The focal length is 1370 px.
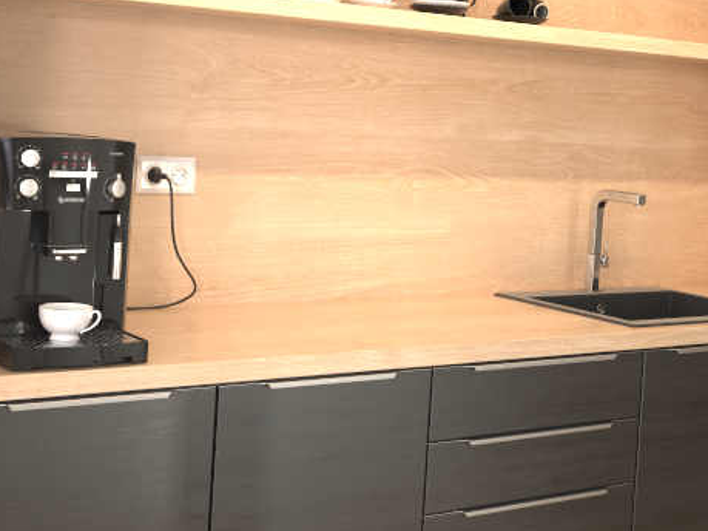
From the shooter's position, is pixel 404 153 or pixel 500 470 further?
pixel 404 153

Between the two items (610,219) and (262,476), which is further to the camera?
(610,219)

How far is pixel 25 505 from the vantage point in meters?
2.38

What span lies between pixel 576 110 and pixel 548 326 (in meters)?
0.85

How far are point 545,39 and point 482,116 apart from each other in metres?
0.33

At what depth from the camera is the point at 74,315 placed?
7.99 feet

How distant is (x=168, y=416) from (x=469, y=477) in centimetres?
74

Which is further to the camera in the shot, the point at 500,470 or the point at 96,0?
the point at 500,470

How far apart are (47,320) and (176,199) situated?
28.9 inches

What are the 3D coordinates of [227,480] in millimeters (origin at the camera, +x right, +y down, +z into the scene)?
(-234, 397, 2597)

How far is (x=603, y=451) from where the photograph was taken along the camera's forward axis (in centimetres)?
316

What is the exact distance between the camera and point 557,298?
365cm

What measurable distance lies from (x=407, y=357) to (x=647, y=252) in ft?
4.72

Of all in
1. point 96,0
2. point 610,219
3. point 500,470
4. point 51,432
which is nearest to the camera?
point 51,432

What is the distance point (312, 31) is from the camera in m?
3.26

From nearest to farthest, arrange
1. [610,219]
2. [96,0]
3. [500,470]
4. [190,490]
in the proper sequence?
1. [190,490]
2. [96,0]
3. [500,470]
4. [610,219]

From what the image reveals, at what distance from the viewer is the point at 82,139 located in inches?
96.6

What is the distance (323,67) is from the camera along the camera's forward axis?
3.29 m

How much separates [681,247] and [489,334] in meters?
1.28

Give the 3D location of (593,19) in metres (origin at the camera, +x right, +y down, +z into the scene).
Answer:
(0.67, -0.69, 3.77)

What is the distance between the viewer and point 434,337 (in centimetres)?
294

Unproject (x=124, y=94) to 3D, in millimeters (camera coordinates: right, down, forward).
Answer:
(-506, -376, 3009)

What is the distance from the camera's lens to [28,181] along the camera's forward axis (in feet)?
7.89
